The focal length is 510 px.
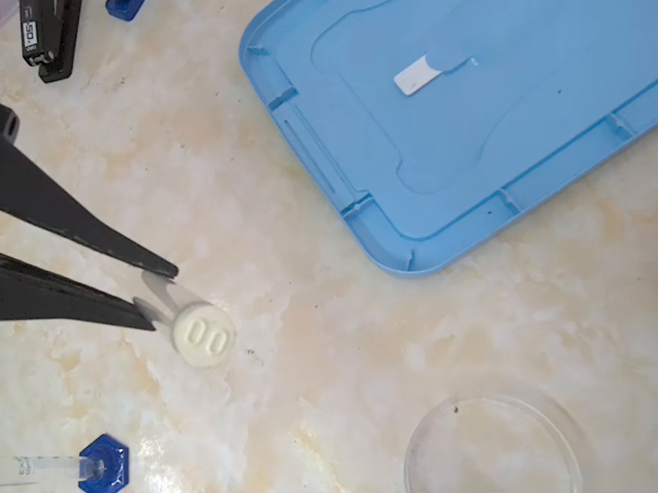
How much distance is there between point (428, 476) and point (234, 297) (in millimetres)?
170

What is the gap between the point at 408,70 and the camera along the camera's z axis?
0.387 metres

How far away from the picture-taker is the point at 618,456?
0.943 ft

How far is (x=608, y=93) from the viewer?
0.352m

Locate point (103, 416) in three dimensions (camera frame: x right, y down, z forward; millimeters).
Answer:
(-169, 119, 348)

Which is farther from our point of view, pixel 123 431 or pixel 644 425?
pixel 123 431

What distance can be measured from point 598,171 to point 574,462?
0.166 m

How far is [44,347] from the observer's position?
376 mm

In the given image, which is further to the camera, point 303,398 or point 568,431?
point 303,398

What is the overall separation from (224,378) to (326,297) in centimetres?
8.9

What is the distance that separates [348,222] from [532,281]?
119mm

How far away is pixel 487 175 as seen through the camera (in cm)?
35.0

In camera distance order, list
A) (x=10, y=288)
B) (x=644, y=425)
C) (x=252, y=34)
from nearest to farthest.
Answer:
(x=10, y=288)
(x=644, y=425)
(x=252, y=34)

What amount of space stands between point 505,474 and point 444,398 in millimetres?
51

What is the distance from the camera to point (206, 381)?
0.343 m

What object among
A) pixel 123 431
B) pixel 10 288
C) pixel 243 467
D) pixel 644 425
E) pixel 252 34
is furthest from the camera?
pixel 252 34

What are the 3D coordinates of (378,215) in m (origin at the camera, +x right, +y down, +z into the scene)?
(0.031, -0.017, 0.358)

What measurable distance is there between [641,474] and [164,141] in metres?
0.388

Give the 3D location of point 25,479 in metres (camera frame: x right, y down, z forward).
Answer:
(-0.228, 0.163, 0.337)

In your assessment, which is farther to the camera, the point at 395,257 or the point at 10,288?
the point at 395,257

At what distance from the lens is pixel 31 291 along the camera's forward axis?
0.148m

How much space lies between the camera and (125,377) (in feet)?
1.165

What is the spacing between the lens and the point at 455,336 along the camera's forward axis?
12.77 inches
